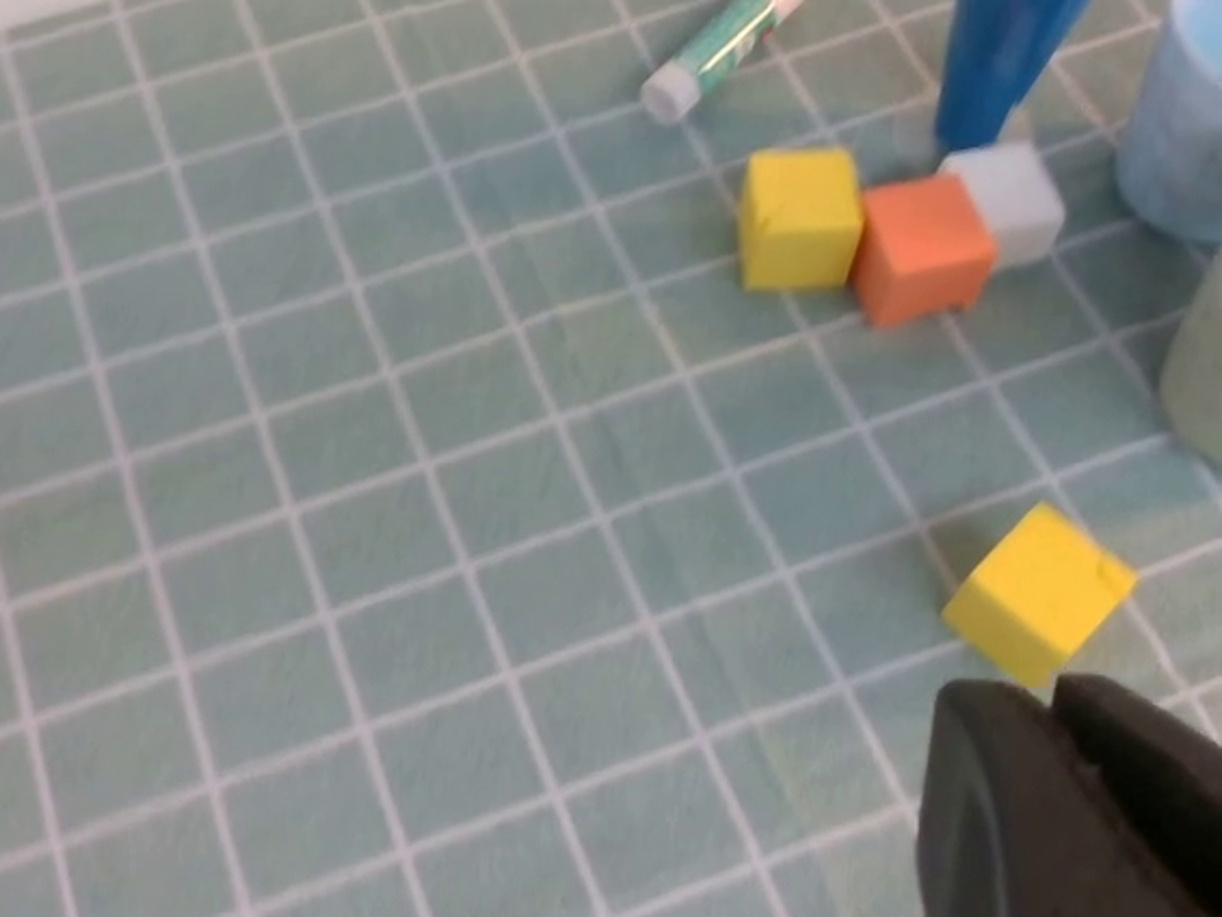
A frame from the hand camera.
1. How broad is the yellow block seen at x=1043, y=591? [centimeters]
My estimate is 5.0 centimeters.
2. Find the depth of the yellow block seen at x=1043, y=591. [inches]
The yellow block seen at x=1043, y=591 sits about 15.3 inches away.
